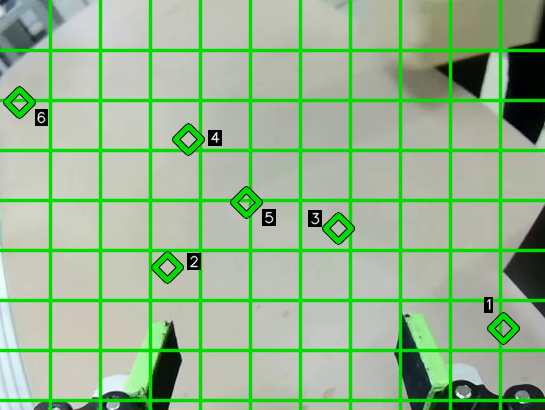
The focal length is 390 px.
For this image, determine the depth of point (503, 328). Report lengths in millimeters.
279 millimeters.
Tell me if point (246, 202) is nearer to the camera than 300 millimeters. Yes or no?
No.
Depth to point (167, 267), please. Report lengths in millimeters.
393 millimeters.
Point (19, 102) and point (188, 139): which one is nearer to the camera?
Point (188, 139).
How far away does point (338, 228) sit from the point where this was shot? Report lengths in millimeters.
366 millimeters.
